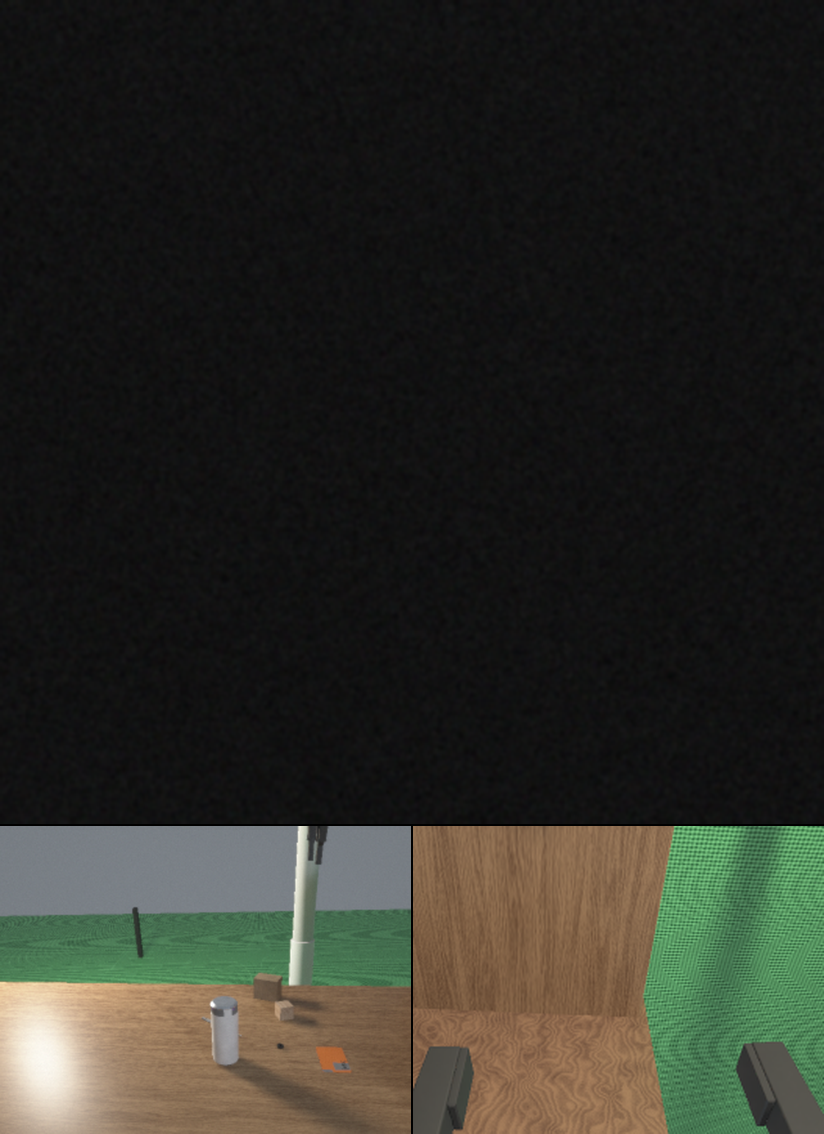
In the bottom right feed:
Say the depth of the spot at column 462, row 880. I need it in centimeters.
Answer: around 47.8 cm
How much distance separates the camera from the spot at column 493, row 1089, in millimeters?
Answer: around 502 mm
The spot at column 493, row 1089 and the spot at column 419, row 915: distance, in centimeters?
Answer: around 21.2 cm
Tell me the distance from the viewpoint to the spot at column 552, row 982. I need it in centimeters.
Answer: around 57.5 cm
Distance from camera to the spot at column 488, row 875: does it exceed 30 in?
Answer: no
